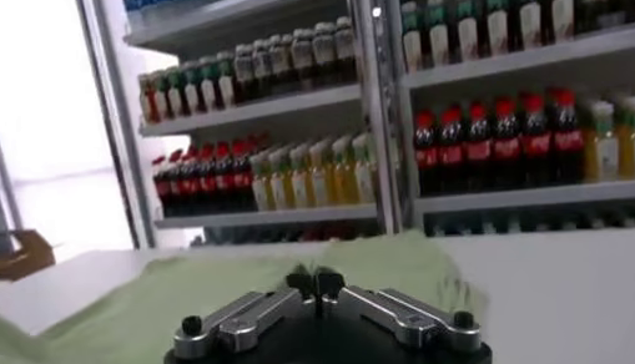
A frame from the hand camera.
Q1. Of pixel [285, 79] and pixel [492, 10], which one is farther from the camera?
A1. pixel [285, 79]

Q2. Of pixel [583, 46] and pixel [175, 4], which one is farther from the camera?
A2. pixel [175, 4]

Q3. Of pixel [464, 13] and pixel [586, 288], which one is farther from the camera?
A3. pixel [464, 13]

Q4. From the camera's point of view, is pixel [58, 11] more than 6000 millimeters away?
A4. no

